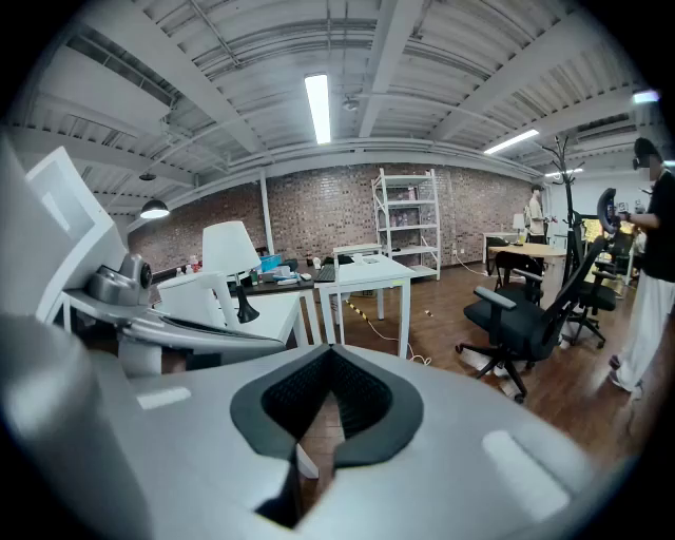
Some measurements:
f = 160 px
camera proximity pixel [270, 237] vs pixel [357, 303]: pixel [357, 303]
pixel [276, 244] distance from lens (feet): 10
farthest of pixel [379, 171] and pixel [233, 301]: pixel [379, 171]
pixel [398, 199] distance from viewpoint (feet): 10
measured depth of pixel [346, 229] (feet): 10
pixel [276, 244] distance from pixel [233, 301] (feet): 8
